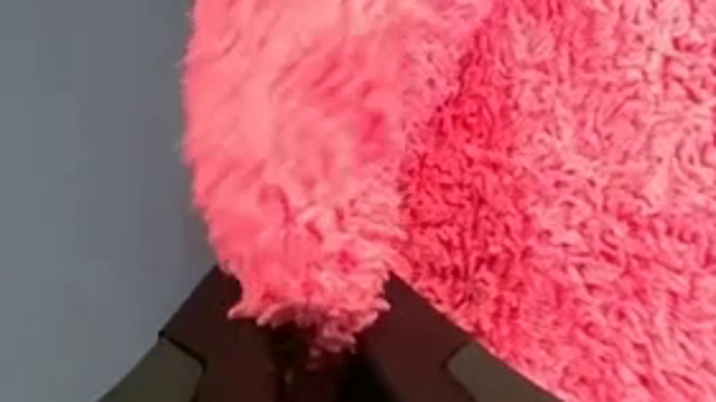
### Camera-to-pink towel at x=709, y=52 range in inches? Just the number.
5.5

### Tell which is farther away: pixel x=64, y=75 or pixel x=465, y=273.
pixel x=64, y=75

### Report the depth value at pixel x=666, y=118. Measure in inches. Just the number.
5.3

### Tell me if pixel x=531, y=278 is nearer to the camera than 2 in. Reply YES or NO.
NO

### Check whether the distance from the camera to pixel x=59, y=128 is below 11 in. Reply YES or NO.
YES

